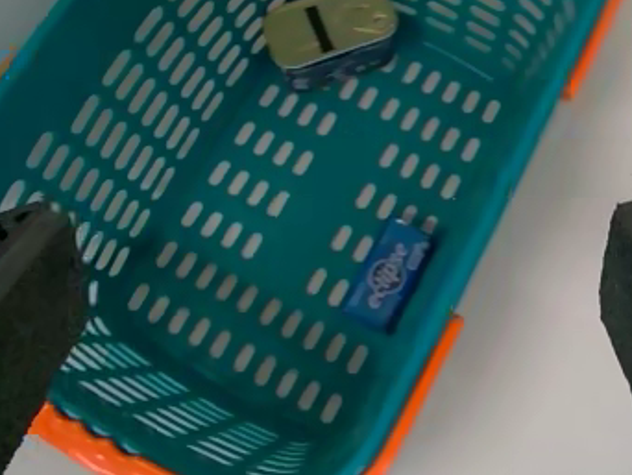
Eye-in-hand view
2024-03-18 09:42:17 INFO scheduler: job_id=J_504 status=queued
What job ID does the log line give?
The log line gives the job ID J_504.

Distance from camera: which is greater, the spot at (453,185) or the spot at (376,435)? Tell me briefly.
My answer is the spot at (453,185).

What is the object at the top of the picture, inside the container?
A tin with a gold top

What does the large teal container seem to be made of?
It seems to be made of plastic.

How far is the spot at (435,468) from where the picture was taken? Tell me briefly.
That's 375 mm.

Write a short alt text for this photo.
A teal basket with orange handles holds a tin and a small blue packet.

